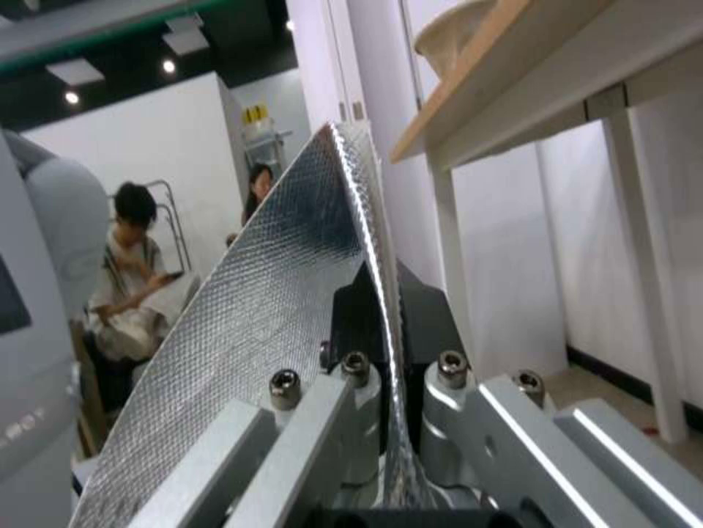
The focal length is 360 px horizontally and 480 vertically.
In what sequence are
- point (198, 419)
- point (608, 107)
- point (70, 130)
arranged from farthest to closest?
point (70, 130) → point (608, 107) → point (198, 419)

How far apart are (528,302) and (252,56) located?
4.892 m

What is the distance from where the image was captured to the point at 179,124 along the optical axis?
2.992 metres

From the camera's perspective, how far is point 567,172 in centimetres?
114.0

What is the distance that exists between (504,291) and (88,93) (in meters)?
5.664

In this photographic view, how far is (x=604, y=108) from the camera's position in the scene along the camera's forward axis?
2.544ft

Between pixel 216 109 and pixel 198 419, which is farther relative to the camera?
pixel 216 109

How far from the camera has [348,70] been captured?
109.0 cm

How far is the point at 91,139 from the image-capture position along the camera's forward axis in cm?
294.7

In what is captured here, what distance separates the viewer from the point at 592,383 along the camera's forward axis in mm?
1185

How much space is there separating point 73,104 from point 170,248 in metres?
3.124

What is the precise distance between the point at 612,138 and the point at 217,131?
289.6 cm

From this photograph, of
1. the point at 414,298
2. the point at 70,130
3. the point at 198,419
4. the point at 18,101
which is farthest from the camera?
the point at 18,101

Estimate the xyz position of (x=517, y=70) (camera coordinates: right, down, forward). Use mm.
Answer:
(177, -158, 379)

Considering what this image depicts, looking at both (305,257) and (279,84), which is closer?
(305,257)

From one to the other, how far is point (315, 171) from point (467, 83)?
0.298 m

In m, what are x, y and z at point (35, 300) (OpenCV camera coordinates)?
(-0.224, 0.018, 0.248)

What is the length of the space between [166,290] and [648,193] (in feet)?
5.829

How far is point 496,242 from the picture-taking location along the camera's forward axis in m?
1.259

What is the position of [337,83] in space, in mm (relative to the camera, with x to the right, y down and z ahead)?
(-48, -422, 1090)

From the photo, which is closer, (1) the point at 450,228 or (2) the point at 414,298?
(2) the point at 414,298

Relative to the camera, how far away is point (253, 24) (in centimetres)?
475.4

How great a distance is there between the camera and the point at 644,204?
84.3 centimetres
